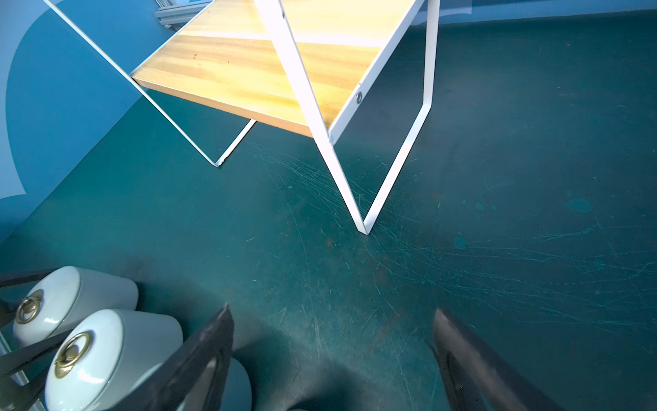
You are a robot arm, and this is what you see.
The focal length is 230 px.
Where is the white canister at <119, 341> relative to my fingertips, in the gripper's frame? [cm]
Shift 18.5 centimeters to the left, 11.0 centimeters down and 6.5 centimeters forward.
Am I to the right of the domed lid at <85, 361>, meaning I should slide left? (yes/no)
yes
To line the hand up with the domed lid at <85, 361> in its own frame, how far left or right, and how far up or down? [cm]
Aligning the claw with the domed lid at <85, 361> in the gripper's frame takes 20.3 centimeters to the left and 11.3 centimeters down.
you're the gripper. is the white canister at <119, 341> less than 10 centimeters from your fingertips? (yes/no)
no
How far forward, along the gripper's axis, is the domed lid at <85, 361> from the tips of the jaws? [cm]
5.0 centimeters in the pointing direction.
